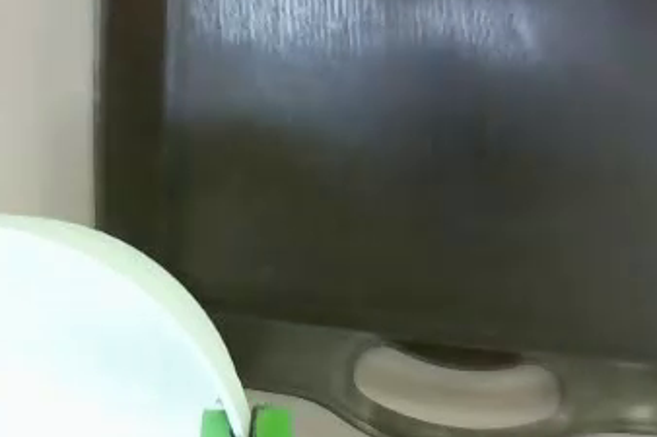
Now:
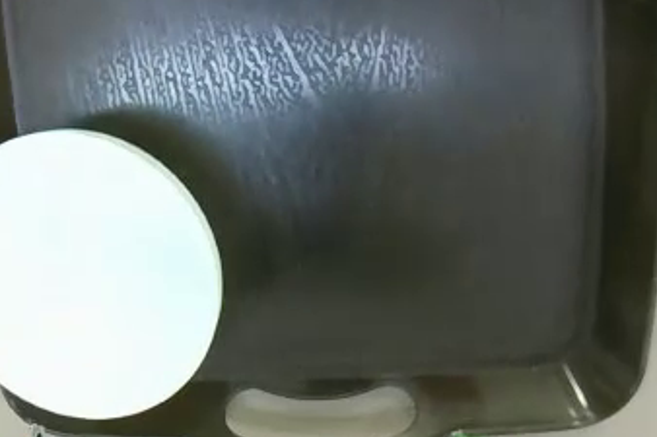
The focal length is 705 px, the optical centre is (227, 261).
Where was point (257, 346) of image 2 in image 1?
[403, 300]
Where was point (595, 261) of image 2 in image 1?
out of view
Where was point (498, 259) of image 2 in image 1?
out of view
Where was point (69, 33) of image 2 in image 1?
out of view
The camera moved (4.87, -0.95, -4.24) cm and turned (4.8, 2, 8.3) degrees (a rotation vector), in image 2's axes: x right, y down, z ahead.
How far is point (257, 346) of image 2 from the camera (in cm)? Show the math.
Match in image 1: (403, 300)
Lens distortion: small
Corrected for the turn = (403, 300) rotated by (-4.8, -2, -8.3) degrees = (386, 335)
Parallax in x = 386 - 257 = 129 px
Pixels from centre = 386 - 227 = 159 px
Depth = (focal length × move right - pixels from centre × move ahead) / parallax = (705 × 4.87 - 159 × (-4.24)) / 129 = (3433.35 - (-674.16)) / 129 = 4107.51 / 129 = 31.8 cm
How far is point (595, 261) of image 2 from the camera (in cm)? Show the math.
Match in image 1: out of view, so can't triangulate
Depth ≈ 27.8 cm
